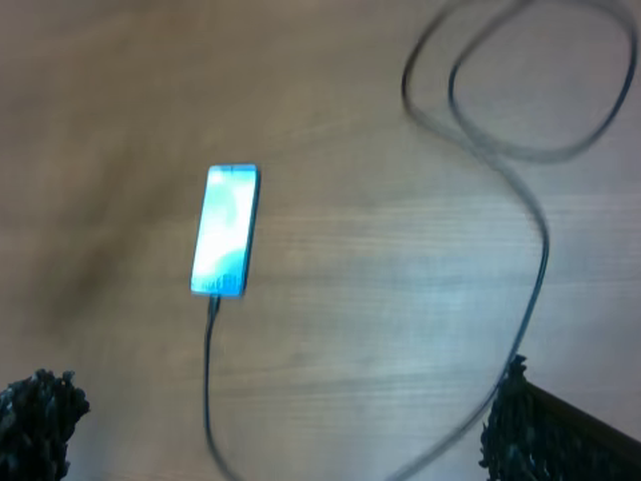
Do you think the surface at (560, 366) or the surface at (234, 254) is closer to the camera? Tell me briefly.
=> The surface at (560, 366) is the nearer one.
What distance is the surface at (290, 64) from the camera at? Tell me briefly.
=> The depth is 56.2 cm.
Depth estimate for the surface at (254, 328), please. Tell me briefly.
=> Depth: 49.7 cm.
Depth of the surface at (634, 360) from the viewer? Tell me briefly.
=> 37.9 cm from the camera.
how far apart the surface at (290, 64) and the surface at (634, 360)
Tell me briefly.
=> Approximately 48.1 cm.
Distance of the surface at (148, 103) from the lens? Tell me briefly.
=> Somewhere near 63.4 cm.
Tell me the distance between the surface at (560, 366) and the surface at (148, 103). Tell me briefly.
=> ~61.4 cm
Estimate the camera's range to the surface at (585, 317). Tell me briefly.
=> 39.6 cm.
